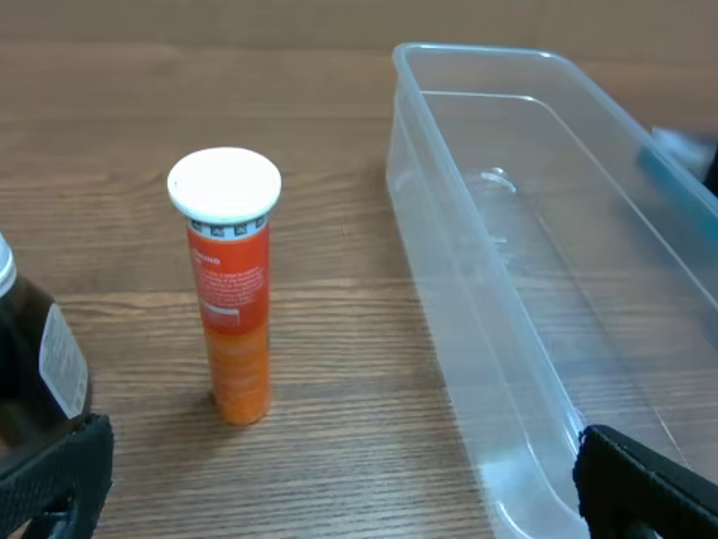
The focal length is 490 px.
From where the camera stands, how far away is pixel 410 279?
12.61 inches

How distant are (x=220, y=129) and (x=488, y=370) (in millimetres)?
320

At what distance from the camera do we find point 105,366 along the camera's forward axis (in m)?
0.25

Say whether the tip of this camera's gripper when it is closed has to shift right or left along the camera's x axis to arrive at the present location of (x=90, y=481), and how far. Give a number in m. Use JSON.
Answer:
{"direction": "left", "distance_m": 0.045}

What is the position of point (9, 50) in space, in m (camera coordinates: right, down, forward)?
(-0.357, -0.224, 0.479)

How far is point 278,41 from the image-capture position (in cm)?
56.7

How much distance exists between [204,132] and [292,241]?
0.16m

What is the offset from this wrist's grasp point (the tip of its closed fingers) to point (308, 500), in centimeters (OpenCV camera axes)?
(-1.8, 6.9, 12.0)

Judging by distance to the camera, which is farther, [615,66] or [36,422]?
[615,66]

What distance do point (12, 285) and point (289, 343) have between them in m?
0.14

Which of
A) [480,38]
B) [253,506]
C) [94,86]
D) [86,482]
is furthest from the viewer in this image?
[480,38]

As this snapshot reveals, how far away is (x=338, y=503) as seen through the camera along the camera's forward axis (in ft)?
0.71

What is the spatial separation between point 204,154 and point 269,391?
138 millimetres

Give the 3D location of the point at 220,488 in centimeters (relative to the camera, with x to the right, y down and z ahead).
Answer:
(-6.2, 9.8, 21.3)

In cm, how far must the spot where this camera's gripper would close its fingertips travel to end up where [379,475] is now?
14.7

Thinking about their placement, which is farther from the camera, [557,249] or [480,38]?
[480,38]

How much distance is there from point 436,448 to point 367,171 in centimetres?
23.5

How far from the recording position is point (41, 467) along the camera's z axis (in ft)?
0.24

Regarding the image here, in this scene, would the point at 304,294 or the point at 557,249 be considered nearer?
the point at 304,294

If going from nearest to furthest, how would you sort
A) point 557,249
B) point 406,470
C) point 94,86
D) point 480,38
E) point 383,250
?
point 406,470
point 383,250
point 557,249
point 94,86
point 480,38

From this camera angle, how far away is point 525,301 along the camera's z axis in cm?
31.8

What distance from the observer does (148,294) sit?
0.933ft

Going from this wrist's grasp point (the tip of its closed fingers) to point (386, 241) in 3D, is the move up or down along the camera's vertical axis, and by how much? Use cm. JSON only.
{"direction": "up", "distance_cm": 5.3}

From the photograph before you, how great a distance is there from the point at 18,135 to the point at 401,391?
36.6cm

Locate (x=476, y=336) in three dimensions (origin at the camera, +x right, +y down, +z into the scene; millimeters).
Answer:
(53, 30, 222)

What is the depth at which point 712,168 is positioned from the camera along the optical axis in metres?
0.32

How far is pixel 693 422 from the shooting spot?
0.27m
